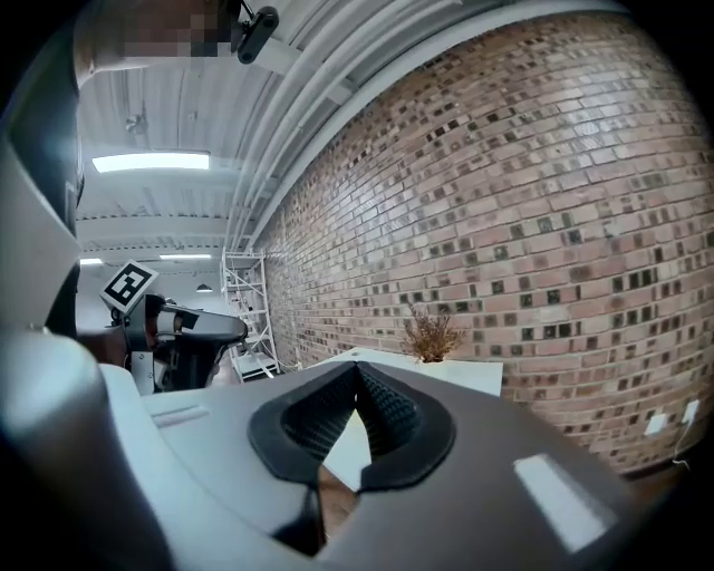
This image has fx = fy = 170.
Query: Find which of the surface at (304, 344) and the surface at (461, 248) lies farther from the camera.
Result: the surface at (304, 344)
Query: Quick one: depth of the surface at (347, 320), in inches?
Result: 43.2 inches
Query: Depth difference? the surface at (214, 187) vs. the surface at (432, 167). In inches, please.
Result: 50.9 inches
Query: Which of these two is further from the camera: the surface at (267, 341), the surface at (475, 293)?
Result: the surface at (267, 341)
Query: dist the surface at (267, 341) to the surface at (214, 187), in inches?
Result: 103.3 inches
